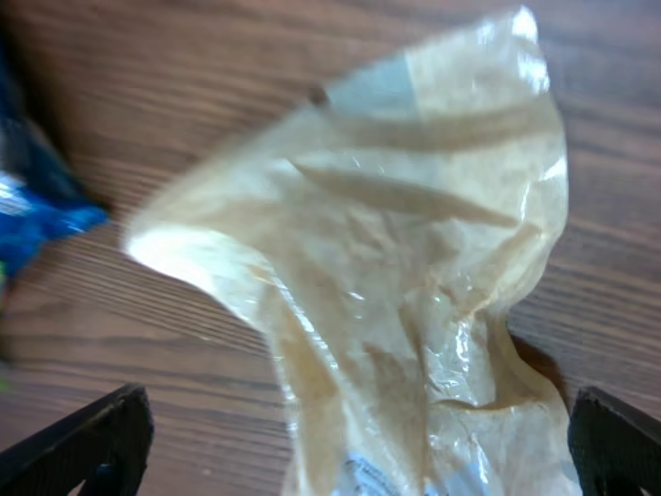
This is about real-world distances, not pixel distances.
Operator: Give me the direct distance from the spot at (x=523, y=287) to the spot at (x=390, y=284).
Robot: 5.1 centimeters
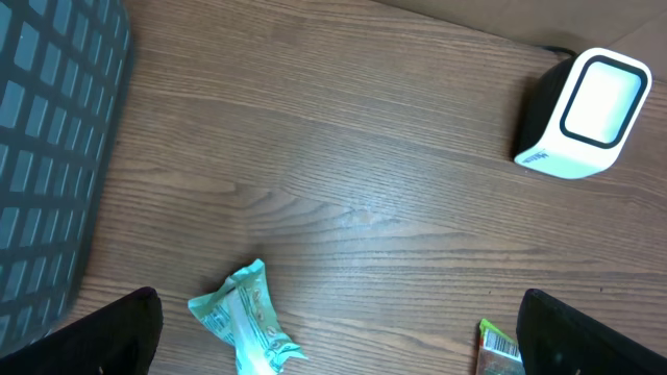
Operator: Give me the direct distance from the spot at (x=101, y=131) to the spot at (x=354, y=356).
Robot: 34.0 centimeters
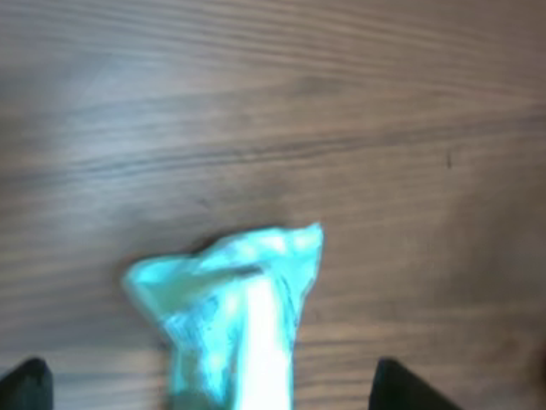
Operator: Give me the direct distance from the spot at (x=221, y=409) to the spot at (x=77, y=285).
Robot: 7.5 centimeters
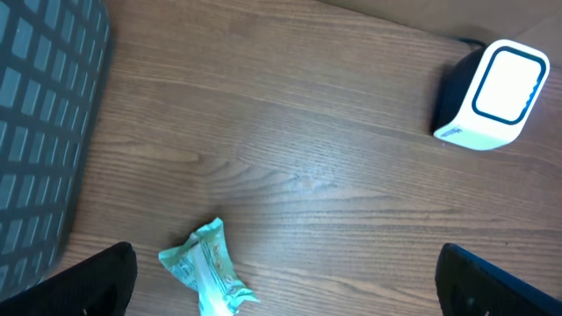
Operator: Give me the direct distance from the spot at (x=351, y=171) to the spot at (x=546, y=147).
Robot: 32.1 centimeters
